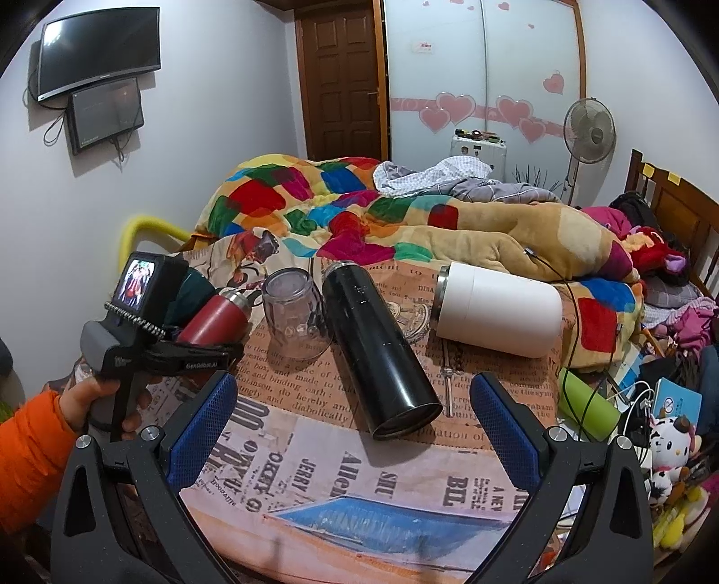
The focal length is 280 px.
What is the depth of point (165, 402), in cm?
26.5
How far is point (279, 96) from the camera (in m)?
2.046
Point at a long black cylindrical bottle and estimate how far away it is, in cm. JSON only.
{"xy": [398, 398], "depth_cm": 19.8}
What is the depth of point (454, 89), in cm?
144.2
